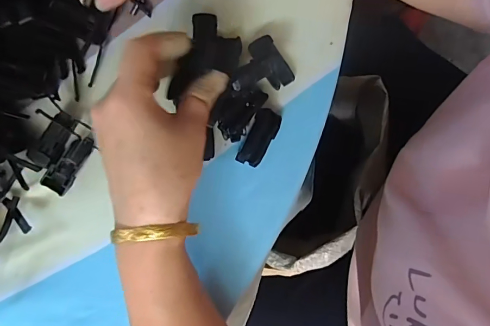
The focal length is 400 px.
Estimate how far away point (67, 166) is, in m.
0.307
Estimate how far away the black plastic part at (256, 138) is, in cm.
31.7
